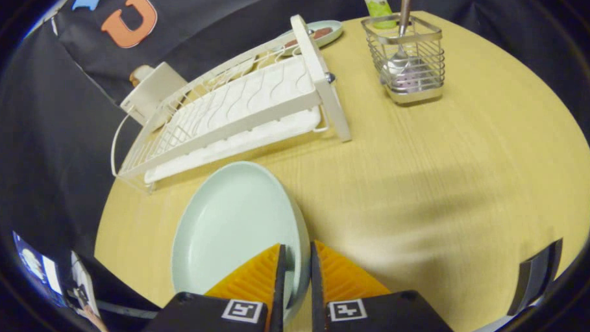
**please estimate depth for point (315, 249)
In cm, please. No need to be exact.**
That's 12 cm.

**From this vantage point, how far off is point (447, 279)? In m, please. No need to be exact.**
0.10 m from the camera.

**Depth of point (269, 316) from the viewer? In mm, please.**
The depth is 64 mm.

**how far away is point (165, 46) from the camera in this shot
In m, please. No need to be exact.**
Maybe 0.59 m.

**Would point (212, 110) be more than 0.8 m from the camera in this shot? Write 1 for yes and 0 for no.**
0

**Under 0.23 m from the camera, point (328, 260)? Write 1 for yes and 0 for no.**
1

